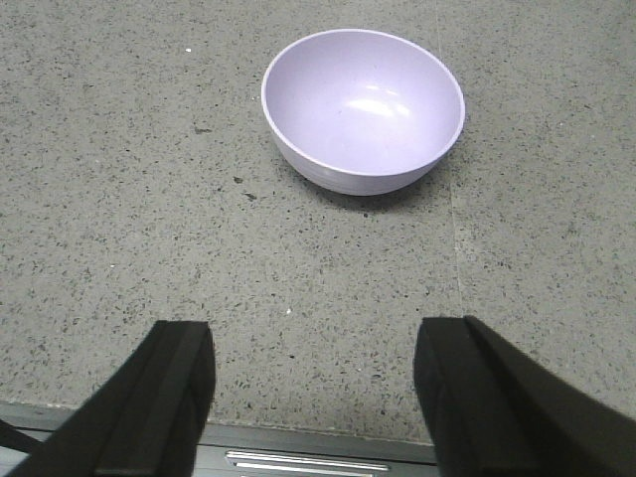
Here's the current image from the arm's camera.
> Assess if pixel (463, 361) is at a larger distance from the camera than pixel (468, 215).
No
> Pixel (487, 389) — depth? Roughly is fine.
0.09 m
> Who's farther from the camera here, pixel (536, 123) or pixel (44, 459)?
Pixel (536, 123)
> Pixel (468, 215) from pixel (137, 207), distance? Roughly is fine.
0.23 m
